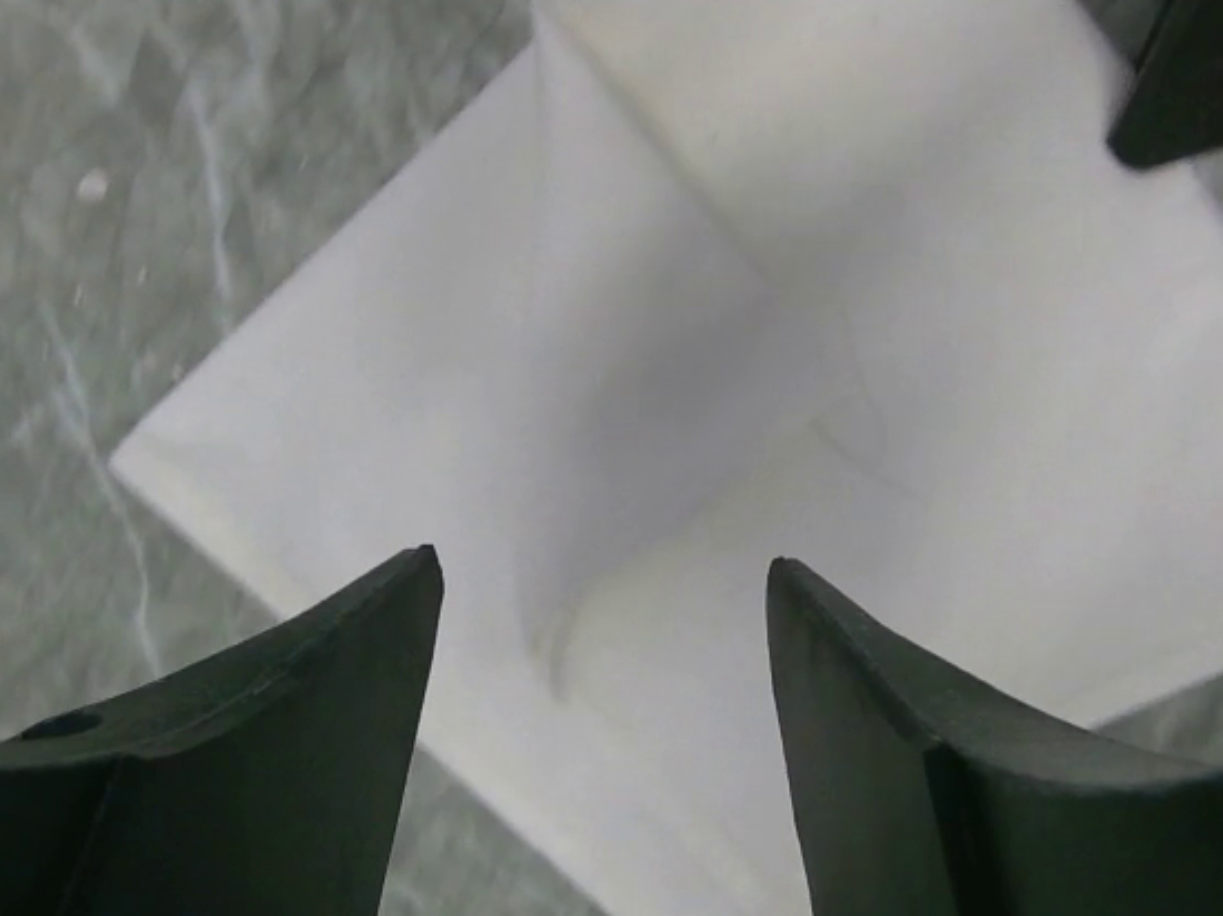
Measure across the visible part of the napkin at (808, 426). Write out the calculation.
Actual span: about 25.5 cm
Edges: (466, 109), (1118, 713)
Apparent span = sqrt((1118 - 466)^2 + (713 - 109)^2) = 889 px
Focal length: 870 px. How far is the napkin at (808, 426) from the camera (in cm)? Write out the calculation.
Distance = focal length * actual span / apparent span = 870 * 25.5 / 889 = 25.0 cm
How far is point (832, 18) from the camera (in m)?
0.22
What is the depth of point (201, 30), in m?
0.22
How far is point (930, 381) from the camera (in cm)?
24.0
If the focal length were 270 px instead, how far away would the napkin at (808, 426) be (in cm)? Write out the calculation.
Distance = focal length * actual span / apparent span = 270 * 25.5 / 889 = 7.7 cm
